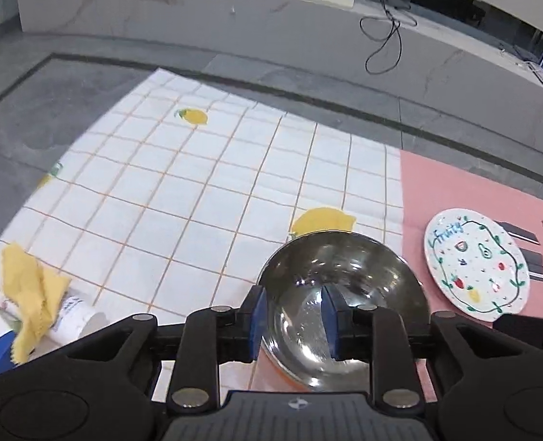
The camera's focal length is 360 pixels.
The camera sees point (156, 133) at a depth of 421 mm.
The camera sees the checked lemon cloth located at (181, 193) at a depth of 366 mm.
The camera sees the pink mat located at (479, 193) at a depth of 431 mm.
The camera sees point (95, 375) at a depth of 64 mm.
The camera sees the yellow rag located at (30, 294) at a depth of 234 mm.
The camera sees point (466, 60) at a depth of 1137 mm.
